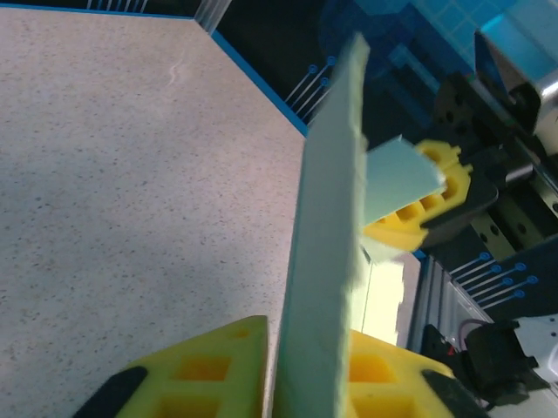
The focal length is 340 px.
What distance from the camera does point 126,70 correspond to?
0.486 m

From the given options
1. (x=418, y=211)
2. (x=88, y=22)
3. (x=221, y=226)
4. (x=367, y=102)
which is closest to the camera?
(x=418, y=211)

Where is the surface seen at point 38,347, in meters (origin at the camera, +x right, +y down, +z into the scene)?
(-0.179, 0.103, 0.250)

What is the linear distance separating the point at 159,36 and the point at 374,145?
1.522ft

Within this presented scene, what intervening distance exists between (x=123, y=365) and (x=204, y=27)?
0.705 metres

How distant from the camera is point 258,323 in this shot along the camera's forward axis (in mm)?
83

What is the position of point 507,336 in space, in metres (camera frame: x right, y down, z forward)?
(0.292, 0.164, 0.428)

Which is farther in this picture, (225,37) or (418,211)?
(225,37)

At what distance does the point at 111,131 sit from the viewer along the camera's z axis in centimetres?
40.8

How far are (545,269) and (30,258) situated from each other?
82.7 cm

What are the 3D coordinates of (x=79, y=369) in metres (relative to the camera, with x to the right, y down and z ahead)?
(-0.153, 0.124, 0.257)

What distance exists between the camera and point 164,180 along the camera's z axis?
414 millimetres

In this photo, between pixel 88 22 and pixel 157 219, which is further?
pixel 88 22

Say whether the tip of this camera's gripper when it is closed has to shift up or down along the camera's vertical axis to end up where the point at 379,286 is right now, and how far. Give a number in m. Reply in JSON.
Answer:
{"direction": "down", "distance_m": 0.024}

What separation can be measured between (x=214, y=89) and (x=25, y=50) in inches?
10.89

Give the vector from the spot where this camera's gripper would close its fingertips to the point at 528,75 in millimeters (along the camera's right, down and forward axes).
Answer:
(91, -84, 31)

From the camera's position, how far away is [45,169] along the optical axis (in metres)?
0.330

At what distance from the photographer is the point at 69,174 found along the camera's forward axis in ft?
1.124

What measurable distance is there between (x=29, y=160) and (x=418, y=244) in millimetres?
354

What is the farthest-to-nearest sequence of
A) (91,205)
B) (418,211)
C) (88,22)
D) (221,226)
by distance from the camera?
(88,22), (221,226), (91,205), (418,211)

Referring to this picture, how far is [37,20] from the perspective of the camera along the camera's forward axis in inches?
17.13

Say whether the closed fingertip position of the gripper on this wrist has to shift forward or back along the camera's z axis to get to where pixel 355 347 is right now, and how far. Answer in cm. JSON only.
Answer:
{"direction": "back", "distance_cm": 2.2}

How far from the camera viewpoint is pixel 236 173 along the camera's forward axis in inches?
20.03

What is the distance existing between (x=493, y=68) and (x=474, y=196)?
60 millimetres

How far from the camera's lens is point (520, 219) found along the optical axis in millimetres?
184

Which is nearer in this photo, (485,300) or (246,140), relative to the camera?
(246,140)

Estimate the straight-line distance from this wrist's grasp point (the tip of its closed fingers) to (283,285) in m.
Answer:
0.351
